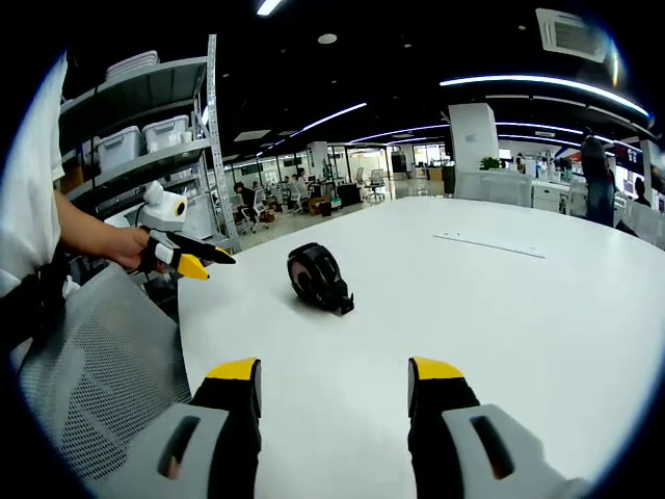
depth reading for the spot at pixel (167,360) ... 0.214m.
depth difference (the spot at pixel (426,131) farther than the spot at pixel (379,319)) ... 4.280m.
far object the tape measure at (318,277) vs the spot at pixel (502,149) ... The spot at pixel (502,149).
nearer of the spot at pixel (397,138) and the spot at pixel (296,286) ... The spot at pixel (296,286).
